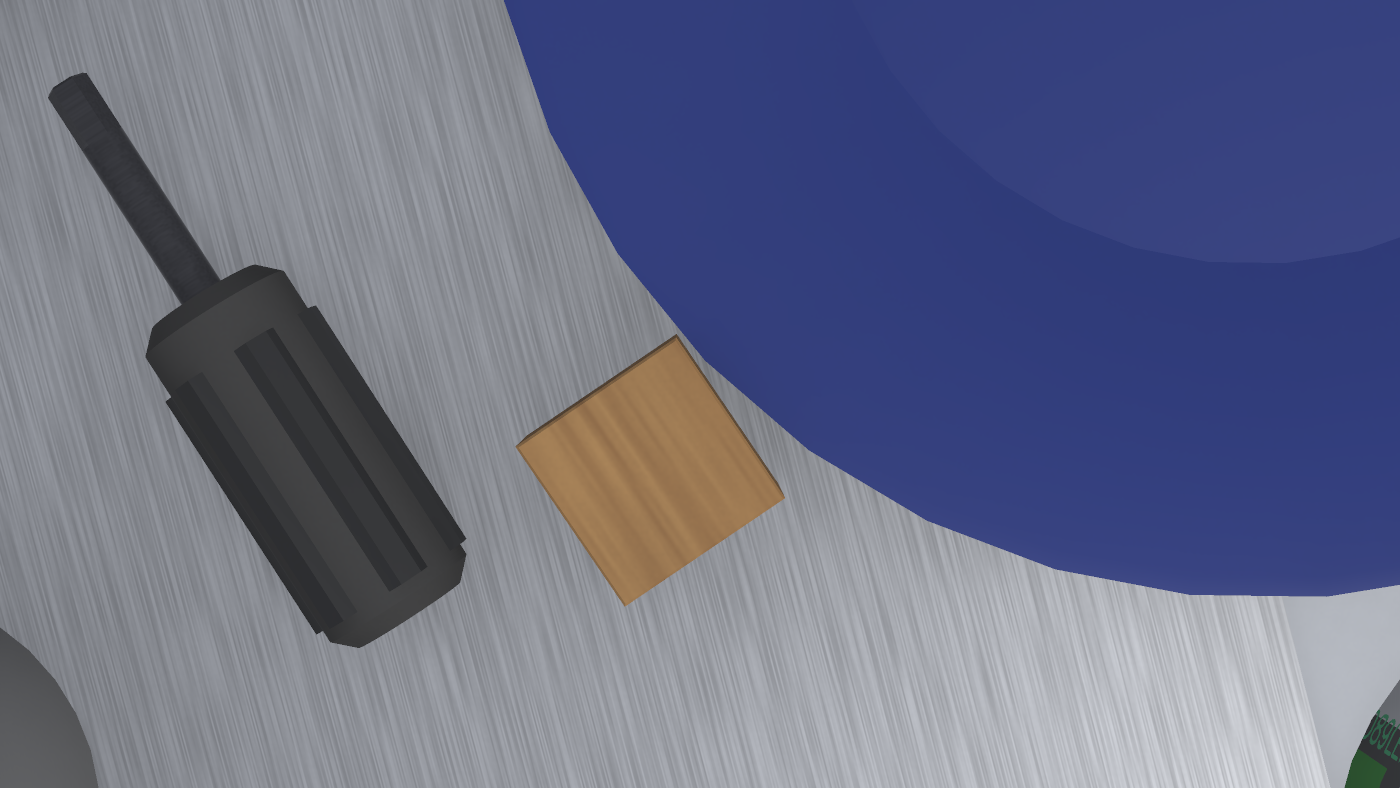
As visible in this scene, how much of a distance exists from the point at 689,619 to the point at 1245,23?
0.125m

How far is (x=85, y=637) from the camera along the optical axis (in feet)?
1.305

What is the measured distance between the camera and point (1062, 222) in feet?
1.286

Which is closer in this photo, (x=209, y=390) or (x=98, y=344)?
(x=209, y=390)

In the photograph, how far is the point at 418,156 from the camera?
39.5cm

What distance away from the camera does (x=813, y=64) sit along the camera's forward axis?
15.25 inches

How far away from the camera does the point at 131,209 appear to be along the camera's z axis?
37.9 centimetres

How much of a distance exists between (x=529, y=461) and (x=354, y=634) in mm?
37

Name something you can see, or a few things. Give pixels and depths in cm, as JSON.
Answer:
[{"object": "screwdriver", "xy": [280, 415], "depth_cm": 37.1}]

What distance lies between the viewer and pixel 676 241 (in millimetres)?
380

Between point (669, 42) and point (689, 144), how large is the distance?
16 mm

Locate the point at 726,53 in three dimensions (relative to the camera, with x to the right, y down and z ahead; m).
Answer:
(0.004, -0.051, 0.384)

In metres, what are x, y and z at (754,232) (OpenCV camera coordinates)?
(0.008, -0.024, 0.382)

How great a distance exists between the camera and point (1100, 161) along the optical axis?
39.2 centimetres

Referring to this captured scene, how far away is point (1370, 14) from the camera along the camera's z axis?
0.391 meters

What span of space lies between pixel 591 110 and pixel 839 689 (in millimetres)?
98
